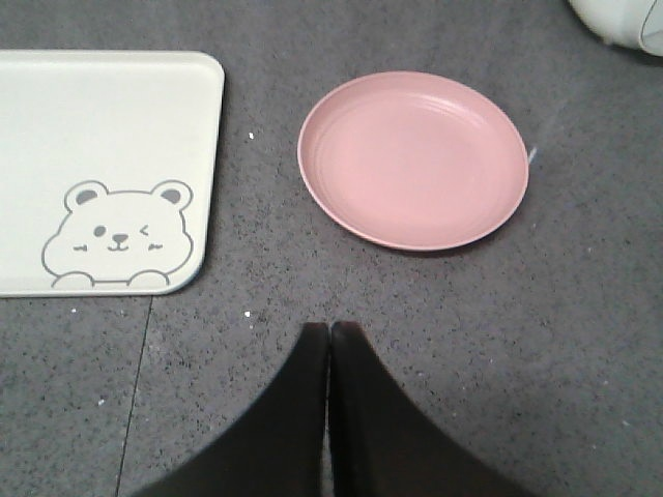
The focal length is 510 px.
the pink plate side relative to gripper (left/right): Right.
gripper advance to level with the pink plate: 35.9 centimetres.
